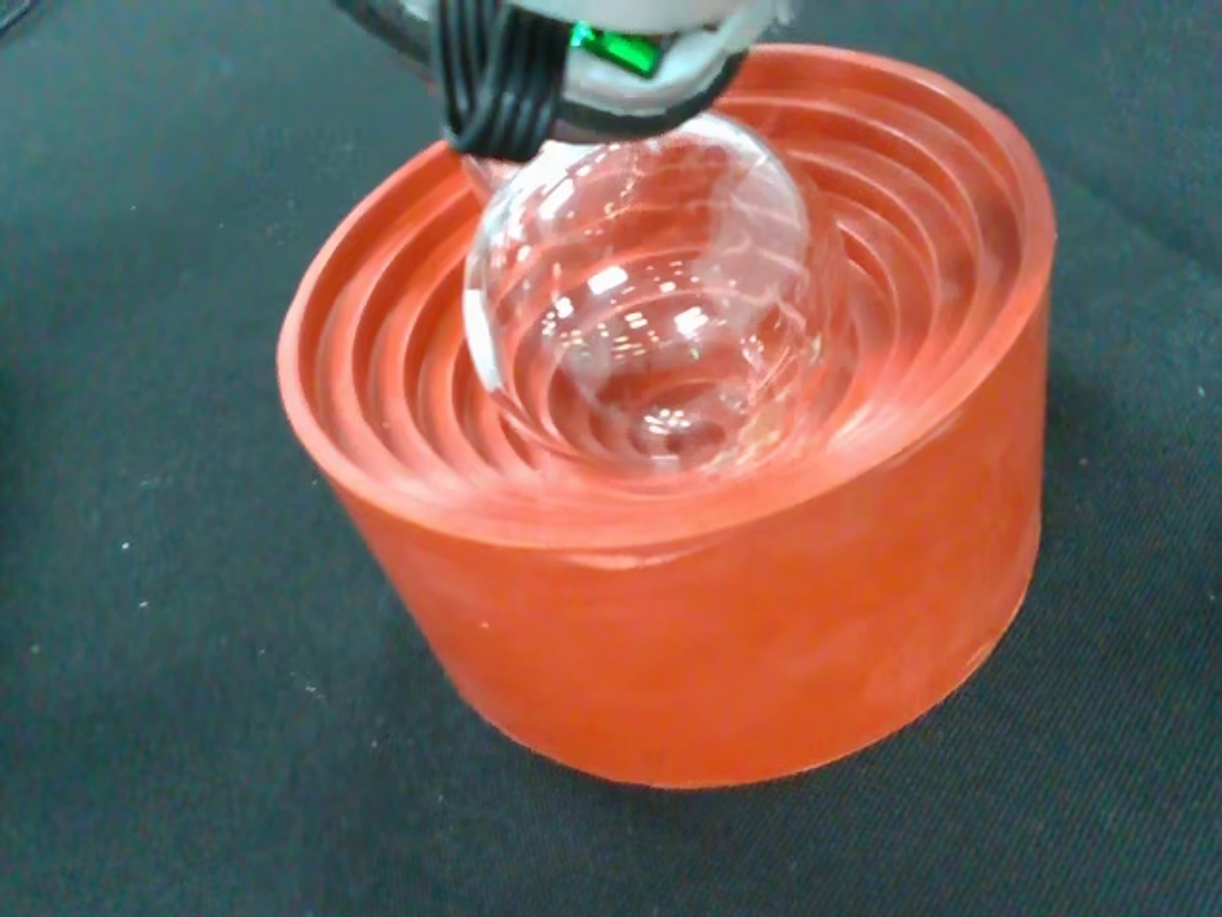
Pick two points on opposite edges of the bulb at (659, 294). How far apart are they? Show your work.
True size ≈ 4.1 cm
Edges: (464, 294), (800, 294)
Size in the image = 800 - 464 = 336 px
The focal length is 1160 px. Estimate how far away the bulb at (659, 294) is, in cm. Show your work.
Depth = focal length · true size / size in the image = 1160 · 4.1 / 336 = 14.2 cm
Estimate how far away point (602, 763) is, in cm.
14.6
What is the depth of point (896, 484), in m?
0.115
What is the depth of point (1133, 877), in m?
0.129
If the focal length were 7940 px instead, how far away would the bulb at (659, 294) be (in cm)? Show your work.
Depth = focal length · true size / size in the image = 7940 · 4.1 / 336 = 96.9 cm
